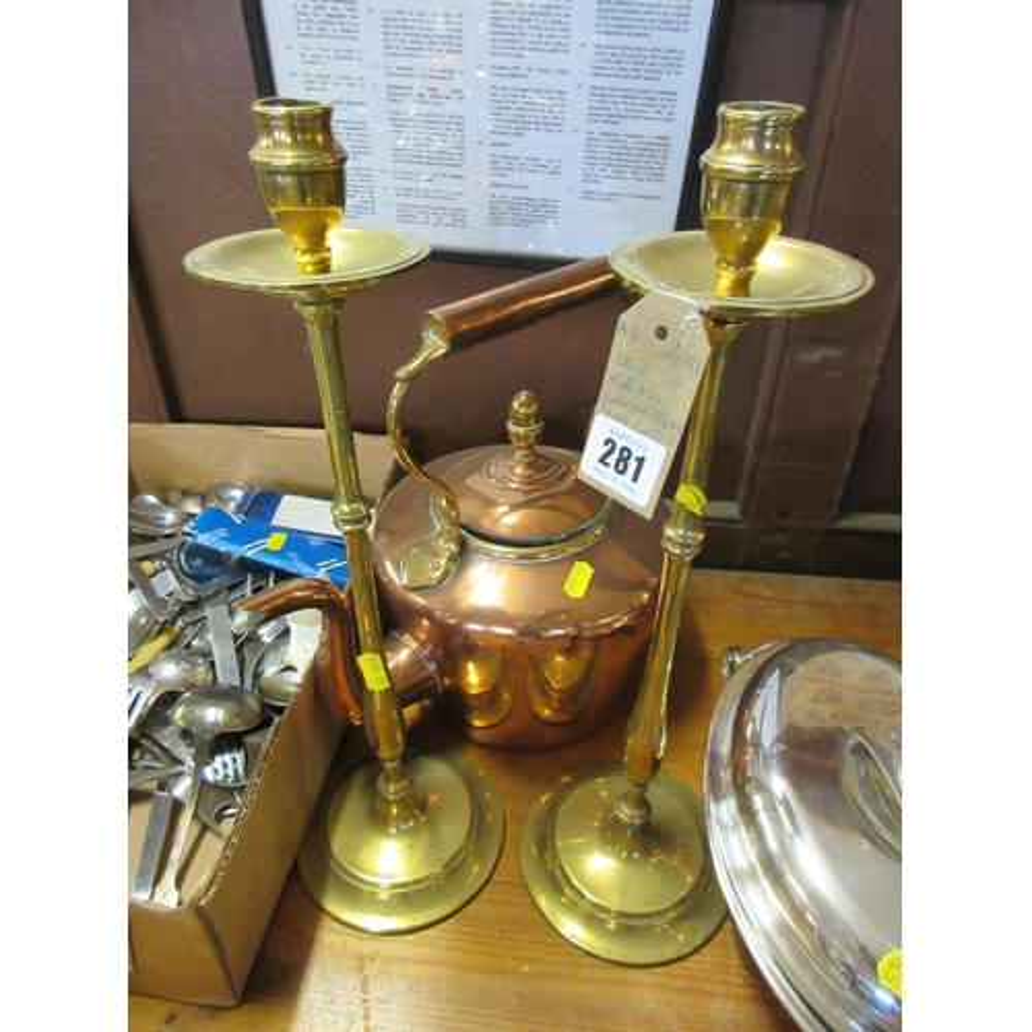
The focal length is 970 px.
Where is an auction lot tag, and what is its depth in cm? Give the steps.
Position in the image: (645, 399)
Endpoints: (618, 500), (673, 296)
Span in pixels = sqrt((673 - 618)^2 + (500 - 296)^2) = 211 px
Physical span ≈ 9.2 cm
Depth = focal length * physical span / span in pixels = 970 * 9.2 / 211 = 42.3 cm
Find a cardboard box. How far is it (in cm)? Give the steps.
Position in the image: (285, 758)
Endpoints: (215, 1002), (265, 428)
Span in pixels = sqrt((265 - 215)^2 + (1002 - 428)^2) = 576 px
Physical span ≈ 31.5 cm
Depth = focal length * physical span / span in pixels = 970 * 31.5 / 576 = 53.0 cm
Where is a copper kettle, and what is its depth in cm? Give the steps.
Position in the image: (500, 564)
Endpoints: (488, 742), (517, 283)
Span in pixels = sqrt((517 - 488)^2 + (742 - 283)^2) = 460 px
Physical span ≈ 27.4 cm
Depth = focal length * physical span / span in pixels = 970 * 27.4 / 460 = 57.8 cm
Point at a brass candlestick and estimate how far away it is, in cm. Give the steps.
Position in the image: (638, 810)
Endpoints: (607, 958), (768, 104)
Span in pixels = sqrt((768 - 607)^2 + (958 - 104)^2) = 869 px
Physical span ≈ 48.5 cm
Depth = focal length * physical span / span in pixels = 970 * 48.5 / 869 = 54.1 cm
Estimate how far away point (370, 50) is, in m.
0.599
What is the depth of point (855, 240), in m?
0.627
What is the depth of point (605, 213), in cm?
63.9
